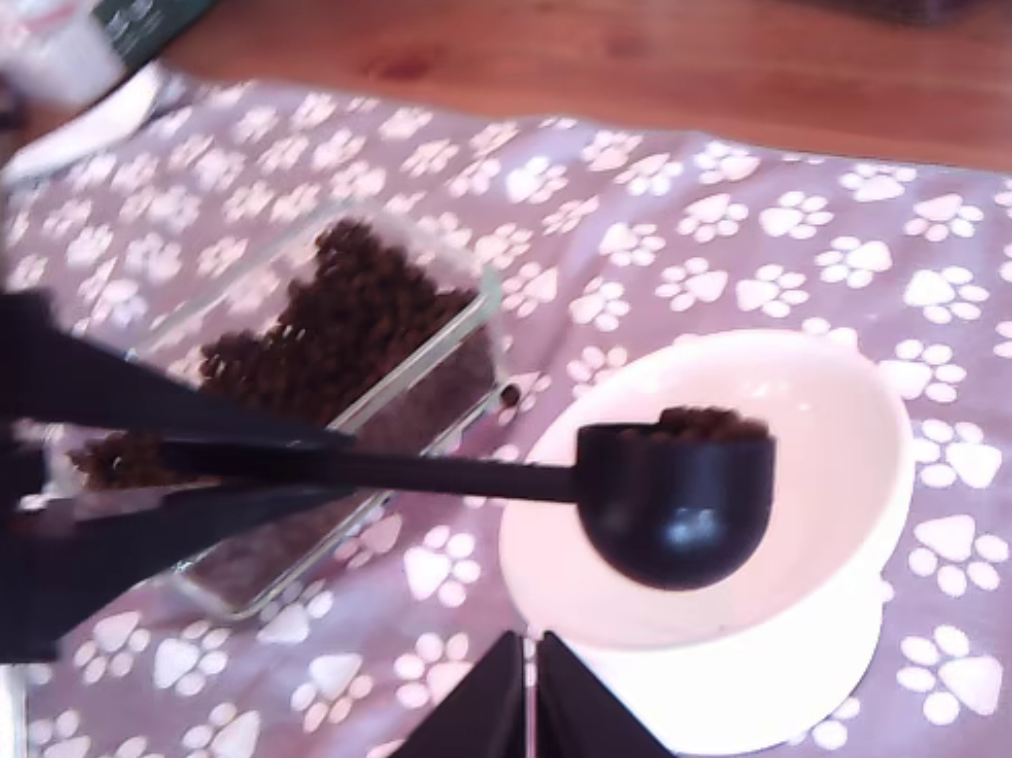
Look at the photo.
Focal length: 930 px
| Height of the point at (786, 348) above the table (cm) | 7.7 |
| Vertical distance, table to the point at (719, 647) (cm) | 7.6 |
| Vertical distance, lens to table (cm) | 30.4 |
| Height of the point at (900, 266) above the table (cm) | 0.0 |
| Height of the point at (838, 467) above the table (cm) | 7.9 |
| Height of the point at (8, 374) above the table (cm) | 18.4 |
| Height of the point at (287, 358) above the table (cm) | 3.6 |
